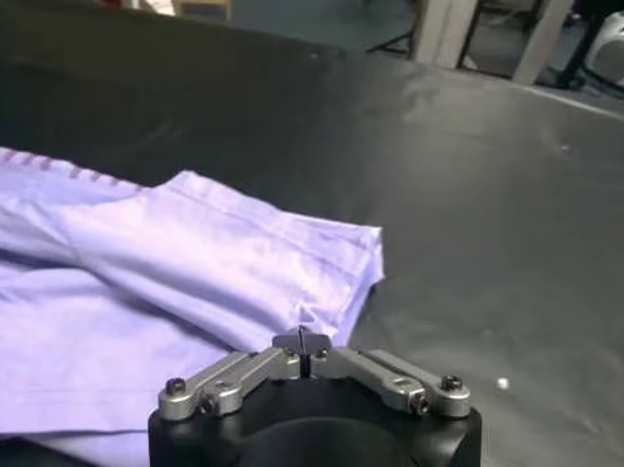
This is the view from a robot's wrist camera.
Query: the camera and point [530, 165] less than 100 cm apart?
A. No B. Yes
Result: B.
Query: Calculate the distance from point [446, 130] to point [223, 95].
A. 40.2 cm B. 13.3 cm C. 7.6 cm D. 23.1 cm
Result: D.
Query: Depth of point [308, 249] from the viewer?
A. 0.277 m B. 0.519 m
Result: A.
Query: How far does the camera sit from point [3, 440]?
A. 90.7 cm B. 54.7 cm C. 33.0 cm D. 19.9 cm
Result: D.
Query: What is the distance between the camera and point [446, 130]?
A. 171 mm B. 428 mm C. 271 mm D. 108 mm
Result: B.
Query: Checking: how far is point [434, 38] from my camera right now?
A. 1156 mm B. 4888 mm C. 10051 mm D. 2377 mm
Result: A.
